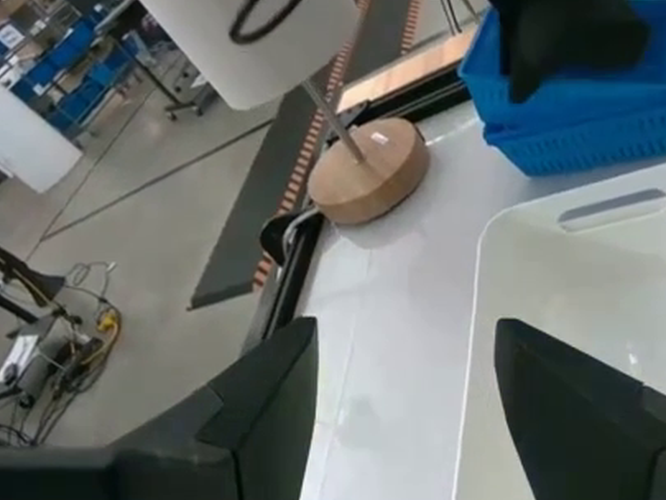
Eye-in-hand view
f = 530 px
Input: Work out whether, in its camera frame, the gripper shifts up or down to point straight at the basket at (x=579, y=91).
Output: Up.
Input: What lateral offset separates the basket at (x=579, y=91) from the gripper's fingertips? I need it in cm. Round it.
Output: Right 15cm.
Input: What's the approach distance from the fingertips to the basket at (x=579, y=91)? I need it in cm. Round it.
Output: 31cm.
